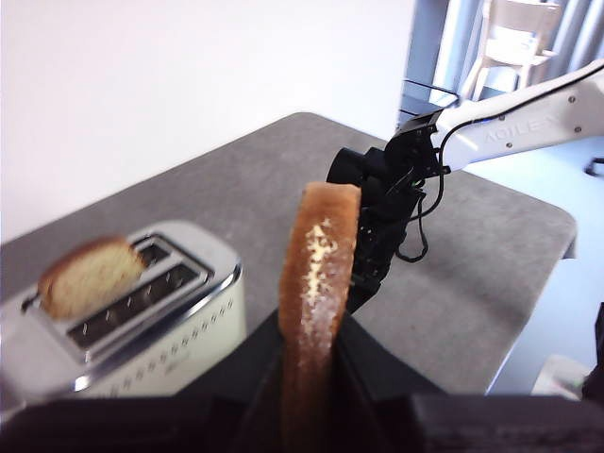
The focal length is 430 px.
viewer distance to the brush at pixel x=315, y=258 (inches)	Not in this picture
depth reading for the bread at pixel x=317, y=275 (inches)	3.9
